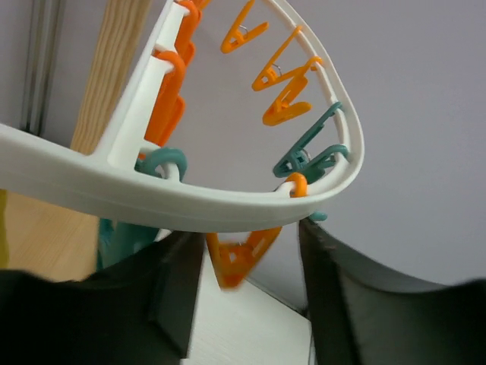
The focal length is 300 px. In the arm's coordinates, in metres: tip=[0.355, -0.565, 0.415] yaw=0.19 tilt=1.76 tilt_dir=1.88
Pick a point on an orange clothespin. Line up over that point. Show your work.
Orange clothespin: at (233, 260)
Spot straight below the gripper: below the image
Error right in the image ≈ -0.004 m
Error up in the image ≈ -0.021 m, ignoring height (the point only appears above the landing spot because of the viewpoint)
Image right, in the arm's axes = (cos(yaw), sin(yaw)) = (cos(0.19), sin(0.19)) = (0.982, 0.189)
Image up, in the arm's axes = (-sin(yaw), cos(yaw)) = (-0.189, 0.982)
Move = error right · image right + error up · image up = -0.004 · (0.982, 0.189) + (-0.021) · (-0.189, 0.982) = (0.000, -0.021) m
Target = tip + move = (0.355, -0.565) + (0.000, -0.021) = (0.355, -0.586) m
Length of the move = √(0.000² + (-0.021)²) = 0.021 m
Lined up already (within 0.02 m)? 0.021 ≥ 0.02, so no
